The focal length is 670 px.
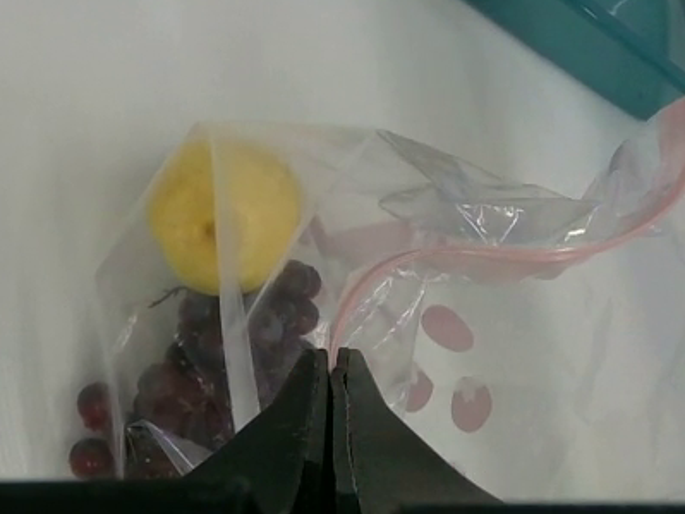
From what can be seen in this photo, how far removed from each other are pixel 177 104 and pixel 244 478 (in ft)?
1.146

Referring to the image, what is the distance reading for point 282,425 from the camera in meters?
0.098

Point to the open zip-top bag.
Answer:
(593, 367)

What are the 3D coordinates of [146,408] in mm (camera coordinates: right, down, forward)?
(-100, 77, 338)

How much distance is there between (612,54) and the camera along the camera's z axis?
541 millimetres

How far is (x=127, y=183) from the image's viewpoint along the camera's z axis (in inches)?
14.59

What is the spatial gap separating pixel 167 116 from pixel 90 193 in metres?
0.067

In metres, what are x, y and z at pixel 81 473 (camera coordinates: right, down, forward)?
(-0.130, 0.108, 0.326)

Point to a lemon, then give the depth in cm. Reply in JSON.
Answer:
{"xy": [224, 212], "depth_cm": 29.8}

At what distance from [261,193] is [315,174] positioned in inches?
5.34

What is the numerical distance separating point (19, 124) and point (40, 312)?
0.099m

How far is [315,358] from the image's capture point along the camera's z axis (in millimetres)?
135

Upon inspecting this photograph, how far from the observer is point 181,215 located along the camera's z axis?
0.973 feet

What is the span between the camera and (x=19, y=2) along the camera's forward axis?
1.182 feet

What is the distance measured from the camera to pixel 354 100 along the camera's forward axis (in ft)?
1.524

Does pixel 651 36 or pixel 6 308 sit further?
pixel 651 36

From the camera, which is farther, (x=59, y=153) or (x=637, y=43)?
(x=637, y=43)

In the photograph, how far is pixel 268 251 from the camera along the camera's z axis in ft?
1.021

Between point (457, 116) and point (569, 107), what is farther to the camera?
point (569, 107)
